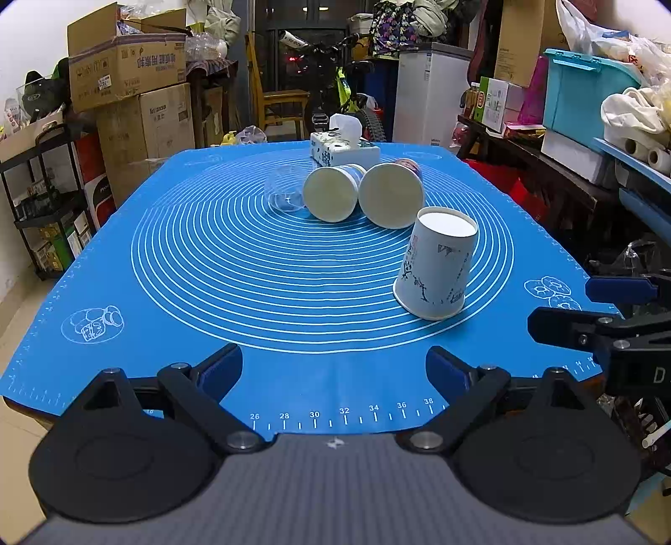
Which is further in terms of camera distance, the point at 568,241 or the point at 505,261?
the point at 568,241

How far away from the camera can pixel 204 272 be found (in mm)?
301

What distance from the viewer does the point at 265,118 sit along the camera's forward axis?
2001 millimetres

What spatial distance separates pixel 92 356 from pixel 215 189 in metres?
0.341

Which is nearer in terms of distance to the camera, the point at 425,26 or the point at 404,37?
the point at 425,26

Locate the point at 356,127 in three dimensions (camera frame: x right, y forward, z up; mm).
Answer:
(33, 481, 246)

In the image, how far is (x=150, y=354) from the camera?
216mm

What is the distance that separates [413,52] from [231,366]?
1.971 meters

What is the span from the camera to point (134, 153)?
908 mm

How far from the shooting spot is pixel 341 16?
2.367m

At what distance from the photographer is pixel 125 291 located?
0.893 ft

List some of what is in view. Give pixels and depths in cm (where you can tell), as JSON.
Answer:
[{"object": "tissue box", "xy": [344, 149], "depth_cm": 49.2}, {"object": "clear plastic cup", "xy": [285, 195]}]

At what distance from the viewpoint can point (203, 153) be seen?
0.649 metres

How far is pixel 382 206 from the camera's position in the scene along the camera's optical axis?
0.369m

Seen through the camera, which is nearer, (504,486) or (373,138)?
(504,486)

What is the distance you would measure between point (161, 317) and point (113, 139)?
1063mm

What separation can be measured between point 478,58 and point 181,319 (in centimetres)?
153.8

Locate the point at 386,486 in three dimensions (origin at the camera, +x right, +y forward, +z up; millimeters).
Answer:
(9, 46, -38)
